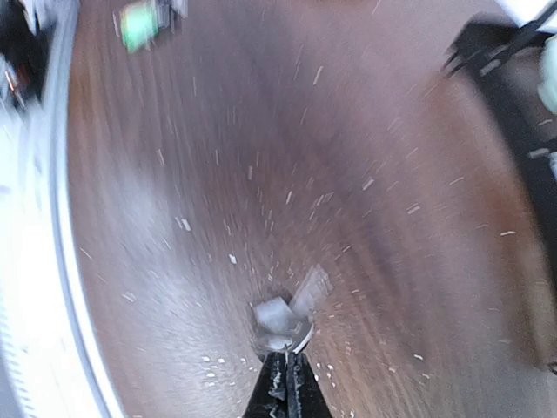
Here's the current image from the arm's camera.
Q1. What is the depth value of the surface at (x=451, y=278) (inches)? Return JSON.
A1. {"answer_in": 9.2}

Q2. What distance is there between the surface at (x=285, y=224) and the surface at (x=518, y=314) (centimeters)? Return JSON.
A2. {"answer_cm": 25.9}

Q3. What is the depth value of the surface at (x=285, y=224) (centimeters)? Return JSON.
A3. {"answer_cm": 24.9}

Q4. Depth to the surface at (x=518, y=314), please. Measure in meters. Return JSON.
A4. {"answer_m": 0.222}

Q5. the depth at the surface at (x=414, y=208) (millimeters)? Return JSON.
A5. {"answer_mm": 250}

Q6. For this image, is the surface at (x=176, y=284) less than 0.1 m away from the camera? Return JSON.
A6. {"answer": false}

